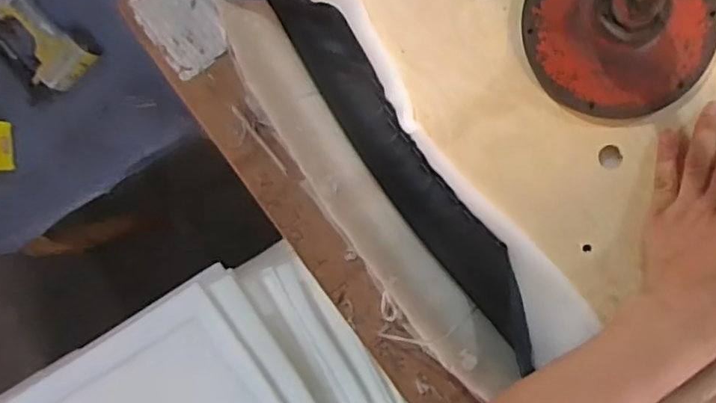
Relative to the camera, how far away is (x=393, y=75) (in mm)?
475

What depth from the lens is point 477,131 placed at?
1.516 feet

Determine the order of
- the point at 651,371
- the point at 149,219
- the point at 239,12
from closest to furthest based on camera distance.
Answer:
the point at 651,371 < the point at 239,12 < the point at 149,219

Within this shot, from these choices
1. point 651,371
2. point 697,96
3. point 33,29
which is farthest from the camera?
point 33,29

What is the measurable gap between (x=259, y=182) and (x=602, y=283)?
314mm

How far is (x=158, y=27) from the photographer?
0.579 metres

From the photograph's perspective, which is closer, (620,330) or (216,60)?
(620,330)

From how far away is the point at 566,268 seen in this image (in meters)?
0.458

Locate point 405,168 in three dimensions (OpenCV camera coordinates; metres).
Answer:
(0.041, -0.027, 0.479)

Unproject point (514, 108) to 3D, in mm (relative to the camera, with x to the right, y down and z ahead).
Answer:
(125, -74, 457)

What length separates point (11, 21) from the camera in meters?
0.960

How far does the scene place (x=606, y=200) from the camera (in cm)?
45.0

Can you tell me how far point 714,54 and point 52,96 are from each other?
93.7cm

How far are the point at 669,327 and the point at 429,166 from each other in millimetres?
211

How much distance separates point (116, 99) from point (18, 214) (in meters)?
0.241

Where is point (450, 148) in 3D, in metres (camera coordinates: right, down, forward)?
(0.075, -0.042, 0.466)

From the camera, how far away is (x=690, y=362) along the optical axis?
38.0 centimetres

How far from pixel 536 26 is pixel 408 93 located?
0.369 feet

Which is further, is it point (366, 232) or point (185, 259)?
point (185, 259)

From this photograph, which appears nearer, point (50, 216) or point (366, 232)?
point (366, 232)

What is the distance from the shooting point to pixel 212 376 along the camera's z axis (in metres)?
1.038

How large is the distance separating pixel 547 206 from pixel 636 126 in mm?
94

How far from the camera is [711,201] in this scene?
0.395 meters
